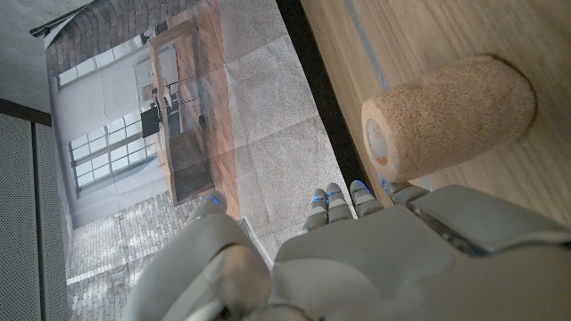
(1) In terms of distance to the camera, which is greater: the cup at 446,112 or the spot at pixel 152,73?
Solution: the spot at pixel 152,73
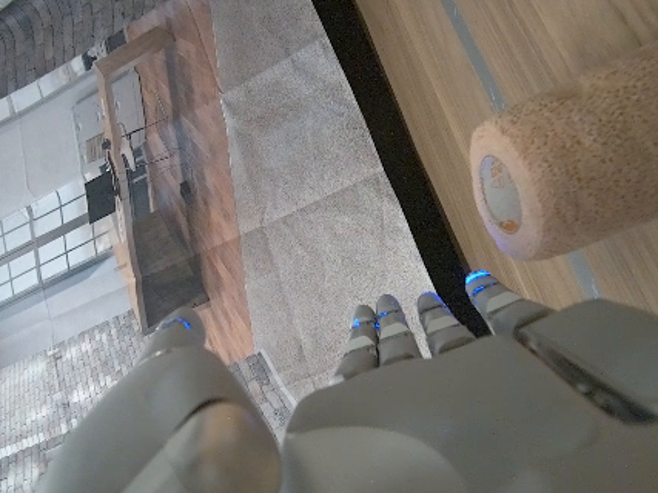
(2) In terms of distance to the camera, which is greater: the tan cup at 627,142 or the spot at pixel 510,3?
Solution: the spot at pixel 510,3
